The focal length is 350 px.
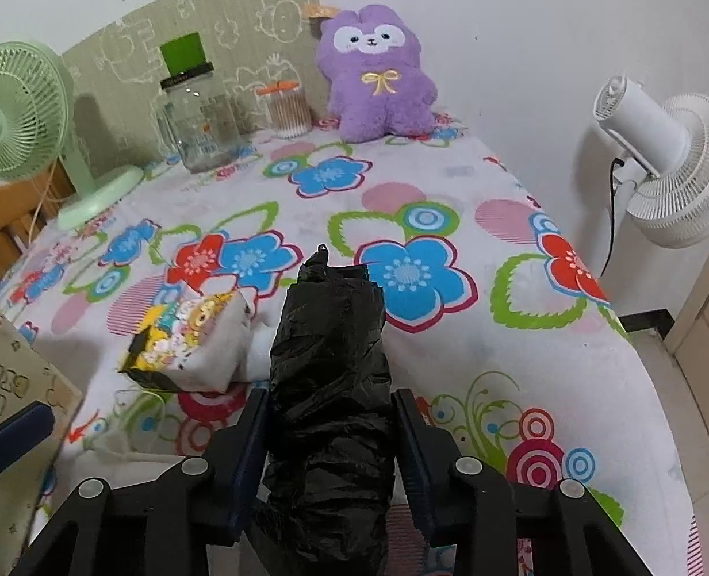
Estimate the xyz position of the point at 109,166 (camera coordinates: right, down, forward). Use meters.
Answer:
(-0.456, -0.240, 0.524)

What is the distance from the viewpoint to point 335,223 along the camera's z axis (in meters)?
0.268

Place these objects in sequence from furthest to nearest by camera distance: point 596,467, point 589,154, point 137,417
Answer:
point 589,154 > point 137,417 > point 596,467

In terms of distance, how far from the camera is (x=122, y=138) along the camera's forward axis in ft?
1.623

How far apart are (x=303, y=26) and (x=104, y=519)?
0.571m

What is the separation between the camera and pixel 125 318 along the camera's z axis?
22.3cm

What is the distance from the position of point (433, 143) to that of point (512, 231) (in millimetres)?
186

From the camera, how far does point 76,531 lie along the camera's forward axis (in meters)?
0.043

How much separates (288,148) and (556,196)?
525 mm

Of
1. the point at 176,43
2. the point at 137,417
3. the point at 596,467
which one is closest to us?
the point at 596,467

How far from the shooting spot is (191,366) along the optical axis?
0.139 metres

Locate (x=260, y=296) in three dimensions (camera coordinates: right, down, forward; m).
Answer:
(-0.059, 0.005, 0.217)

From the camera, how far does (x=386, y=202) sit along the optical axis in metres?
0.283

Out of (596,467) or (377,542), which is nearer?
(377,542)

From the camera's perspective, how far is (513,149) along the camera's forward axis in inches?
21.79

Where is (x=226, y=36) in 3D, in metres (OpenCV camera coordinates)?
(-0.184, -0.385, 0.411)

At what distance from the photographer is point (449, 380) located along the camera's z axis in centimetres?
15.7

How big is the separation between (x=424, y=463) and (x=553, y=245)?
0.202 metres

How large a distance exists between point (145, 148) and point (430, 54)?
1.647 feet

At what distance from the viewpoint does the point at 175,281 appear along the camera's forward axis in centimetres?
24.4

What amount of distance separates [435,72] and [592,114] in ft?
1.042

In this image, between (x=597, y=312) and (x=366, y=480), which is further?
(x=597, y=312)
